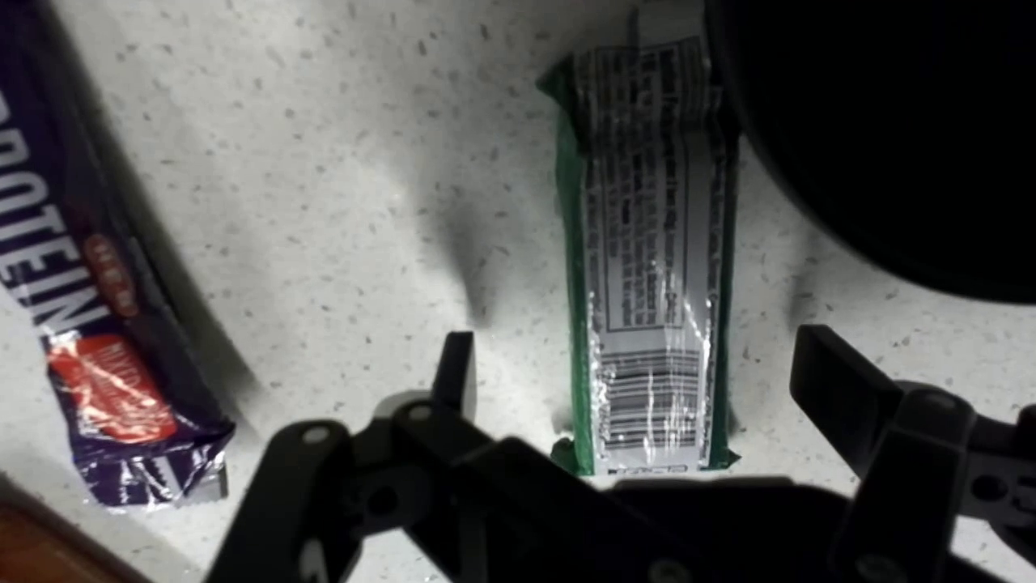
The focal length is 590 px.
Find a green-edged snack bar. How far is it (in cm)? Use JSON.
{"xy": [647, 267], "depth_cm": 14.1}
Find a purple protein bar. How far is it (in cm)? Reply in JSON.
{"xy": [122, 324], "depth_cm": 15.1}
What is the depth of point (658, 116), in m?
0.130
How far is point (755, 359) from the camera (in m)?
0.177
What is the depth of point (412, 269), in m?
0.168
